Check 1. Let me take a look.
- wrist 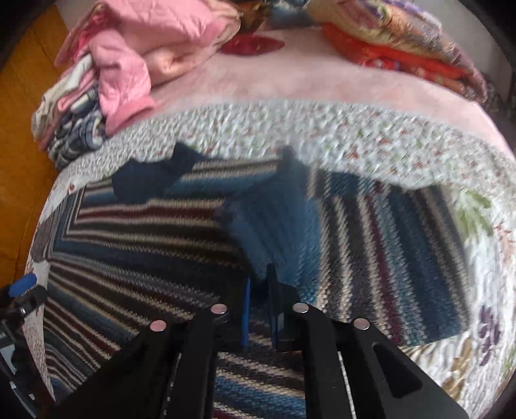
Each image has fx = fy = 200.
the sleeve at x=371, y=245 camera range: 16 cm
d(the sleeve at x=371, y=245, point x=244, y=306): 14 cm
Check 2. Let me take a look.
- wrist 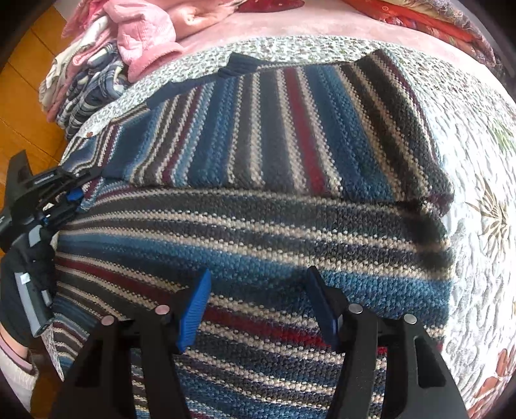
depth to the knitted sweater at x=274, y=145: 15 cm
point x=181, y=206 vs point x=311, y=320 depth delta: 5 cm
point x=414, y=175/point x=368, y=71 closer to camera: Point x=414, y=175
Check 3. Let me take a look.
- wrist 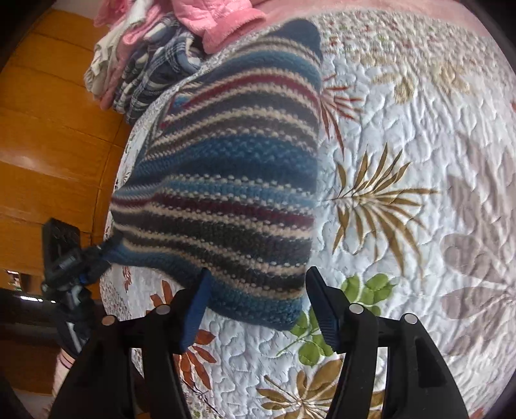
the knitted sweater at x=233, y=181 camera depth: 12 cm
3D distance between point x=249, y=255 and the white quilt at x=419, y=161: 15 cm
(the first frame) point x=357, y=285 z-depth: 15 cm
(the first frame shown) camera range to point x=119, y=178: 28 cm
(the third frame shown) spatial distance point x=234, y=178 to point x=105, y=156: 173 cm
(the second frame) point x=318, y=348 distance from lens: 10 cm
